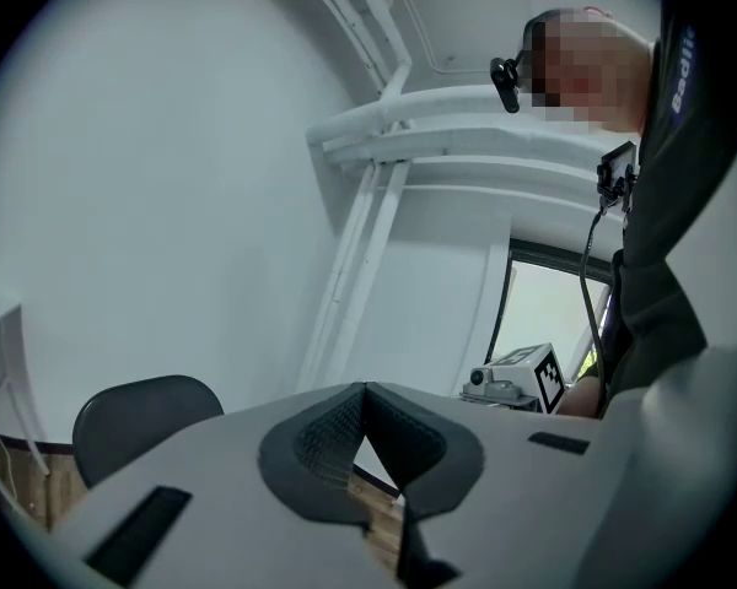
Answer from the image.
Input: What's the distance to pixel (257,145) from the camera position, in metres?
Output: 0.762 m.
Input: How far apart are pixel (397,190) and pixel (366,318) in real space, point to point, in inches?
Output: 31.8 in.
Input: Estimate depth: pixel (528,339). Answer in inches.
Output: 41.0 in.
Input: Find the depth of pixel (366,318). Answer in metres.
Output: 1.147 m.
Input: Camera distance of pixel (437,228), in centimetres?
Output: 108.3 cm.
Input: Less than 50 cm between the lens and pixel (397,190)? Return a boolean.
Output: False
